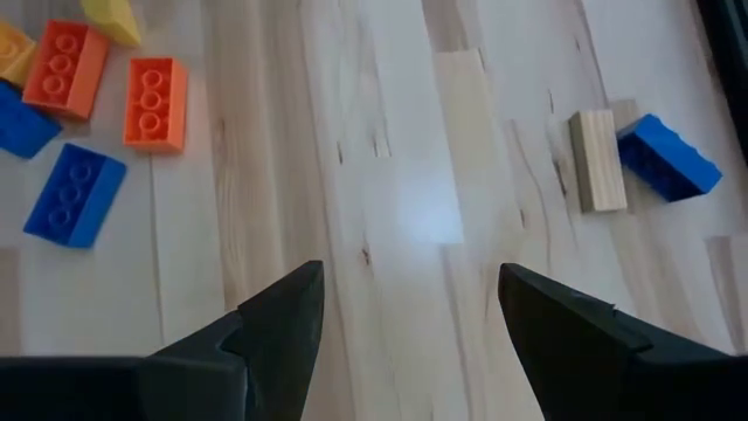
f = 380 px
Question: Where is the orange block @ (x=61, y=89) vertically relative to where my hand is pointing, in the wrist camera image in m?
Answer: up: 0.045 metres

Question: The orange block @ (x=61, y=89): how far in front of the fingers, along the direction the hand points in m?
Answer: 0.176 metres

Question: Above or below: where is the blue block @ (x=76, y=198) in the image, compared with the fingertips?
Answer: above

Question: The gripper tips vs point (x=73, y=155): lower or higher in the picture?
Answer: lower

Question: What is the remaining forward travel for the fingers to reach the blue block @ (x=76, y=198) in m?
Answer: 0.139 metres

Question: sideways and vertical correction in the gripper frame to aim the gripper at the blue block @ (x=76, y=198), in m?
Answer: left: 0.211 metres; down: 0.022 metres

